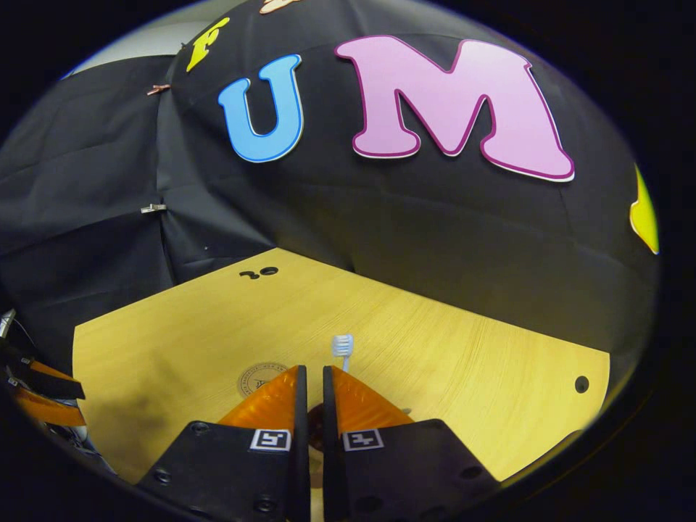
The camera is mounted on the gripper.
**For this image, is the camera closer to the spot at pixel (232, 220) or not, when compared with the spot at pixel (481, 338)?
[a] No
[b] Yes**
a

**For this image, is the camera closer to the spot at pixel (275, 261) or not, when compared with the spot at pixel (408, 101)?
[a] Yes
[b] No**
b

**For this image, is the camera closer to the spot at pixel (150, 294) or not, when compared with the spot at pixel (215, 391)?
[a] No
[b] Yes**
a

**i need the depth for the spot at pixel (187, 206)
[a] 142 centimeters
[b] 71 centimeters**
b

